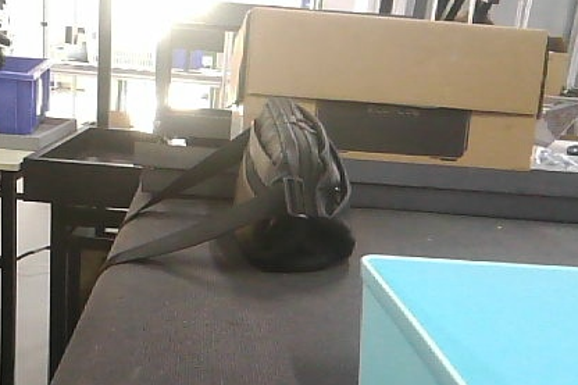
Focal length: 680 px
<question>Okay, and how long is the cardboard box at [442, 93]?</question>
<answer>47.8 cm</answer>
<question>Farther one, the blue bin at [506, 371] or the cardboard box at [442, 93]?</question>
<answer>the cardboard box</answer>
<question>Calculate the distance from the blue bin at [506, 371] to the cardboard box at [442, 93].</question>
<answer>70.3 cm</answer>
<question>What's the minimum gripper opening that fits around the cardboard box at [442, 93]?</question>
<answer>21.5 cm</answer>
